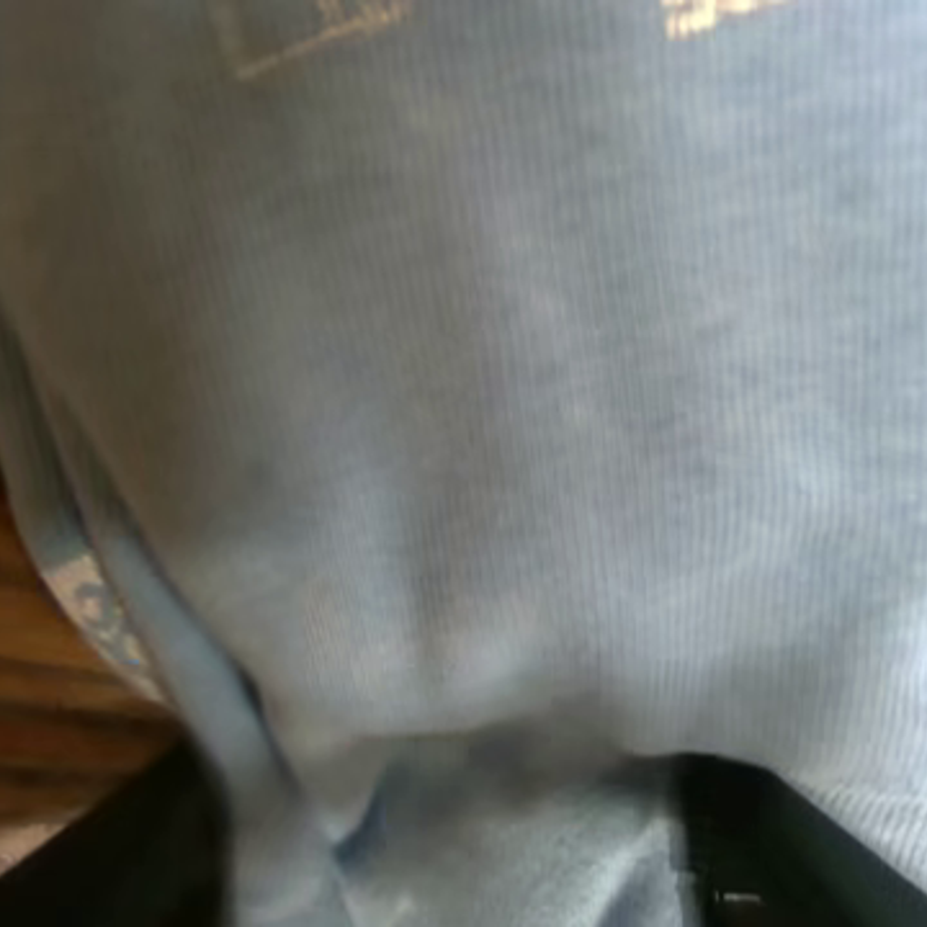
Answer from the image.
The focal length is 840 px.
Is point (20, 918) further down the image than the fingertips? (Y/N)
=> Y
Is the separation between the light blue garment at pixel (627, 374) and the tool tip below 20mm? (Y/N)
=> N
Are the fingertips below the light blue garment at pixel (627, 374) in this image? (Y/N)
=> Y
